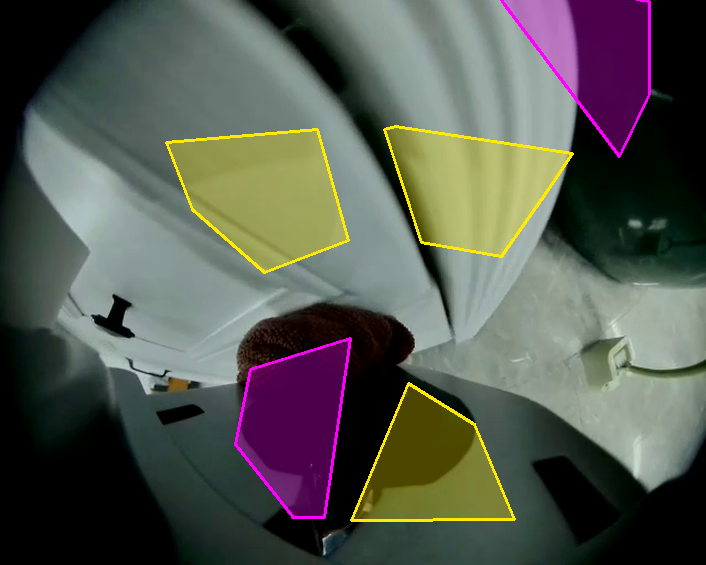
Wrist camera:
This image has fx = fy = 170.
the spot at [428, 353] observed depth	0.43m
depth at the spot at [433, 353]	0.42m
